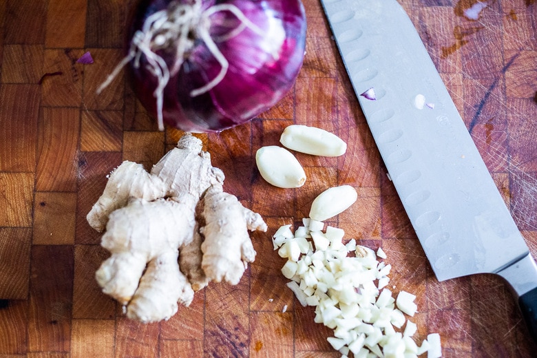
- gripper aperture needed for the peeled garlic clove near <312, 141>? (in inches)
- 0.5 in
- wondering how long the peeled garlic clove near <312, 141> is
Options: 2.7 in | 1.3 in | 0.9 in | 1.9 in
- 1.3 in
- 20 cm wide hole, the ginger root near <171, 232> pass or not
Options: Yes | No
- Yes
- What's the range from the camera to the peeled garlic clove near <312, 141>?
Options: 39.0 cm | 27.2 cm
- 39.0 cm
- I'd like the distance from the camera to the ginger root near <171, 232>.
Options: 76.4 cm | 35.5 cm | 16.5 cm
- 35.5 cm
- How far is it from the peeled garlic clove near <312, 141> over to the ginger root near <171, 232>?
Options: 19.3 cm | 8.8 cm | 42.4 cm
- 8.8 cm
